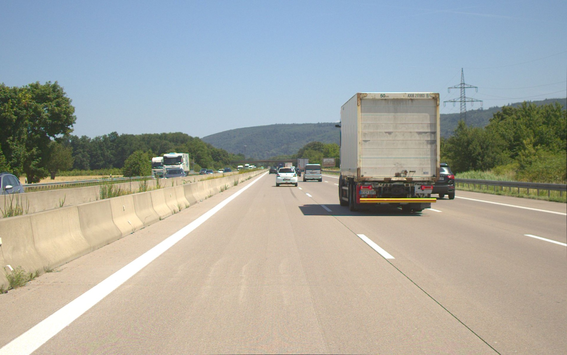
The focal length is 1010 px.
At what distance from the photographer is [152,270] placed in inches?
584

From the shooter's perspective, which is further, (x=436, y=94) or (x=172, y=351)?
(x=436, y=94)

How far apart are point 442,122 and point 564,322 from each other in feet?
66.8

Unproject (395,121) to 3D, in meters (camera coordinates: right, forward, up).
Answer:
(3.39, 30.10, 1.54)

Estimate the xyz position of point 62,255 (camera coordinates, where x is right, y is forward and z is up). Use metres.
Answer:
(-3.32, 15.37, -1.23)

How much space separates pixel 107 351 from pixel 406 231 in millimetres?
15990

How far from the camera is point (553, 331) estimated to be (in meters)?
9.43

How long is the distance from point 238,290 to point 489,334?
3952 mm

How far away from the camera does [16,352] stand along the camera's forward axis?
27.3 feet

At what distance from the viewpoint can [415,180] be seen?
3000 cm

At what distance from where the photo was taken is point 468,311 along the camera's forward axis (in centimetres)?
1071

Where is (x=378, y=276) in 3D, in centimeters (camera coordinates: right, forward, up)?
(135, 1416, -142)

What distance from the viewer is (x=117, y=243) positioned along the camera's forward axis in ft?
64.8

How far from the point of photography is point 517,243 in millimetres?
20183

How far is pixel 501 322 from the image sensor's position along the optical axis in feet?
32.7

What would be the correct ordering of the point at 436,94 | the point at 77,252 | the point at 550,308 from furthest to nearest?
the point at 436,94 > the point at 77,252 > the point at 550,308

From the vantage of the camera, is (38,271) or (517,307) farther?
(38,271)

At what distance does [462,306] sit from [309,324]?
208 centimetres

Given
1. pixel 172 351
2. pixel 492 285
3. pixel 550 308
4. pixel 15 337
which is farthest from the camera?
pixel 492 285

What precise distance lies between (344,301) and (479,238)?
1036 centimetres

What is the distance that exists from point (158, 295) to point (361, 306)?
8.12 feet

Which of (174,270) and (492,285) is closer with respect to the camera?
(492,285)

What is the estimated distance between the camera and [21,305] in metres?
11.1
